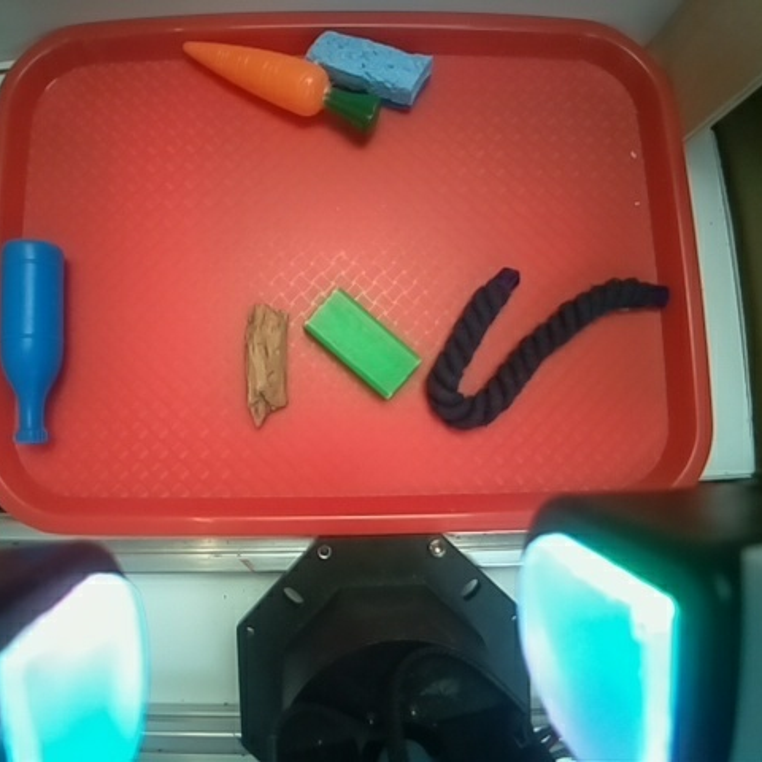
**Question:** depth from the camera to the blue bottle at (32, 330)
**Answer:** The depth is 26.8 cm.

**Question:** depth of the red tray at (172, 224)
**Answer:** The depth is 29.7 cm.

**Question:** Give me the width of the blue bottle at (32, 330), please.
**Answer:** Probably around 3.2 cm.

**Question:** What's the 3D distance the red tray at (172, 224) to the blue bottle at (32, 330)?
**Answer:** Somewhere around 9.6 cm.

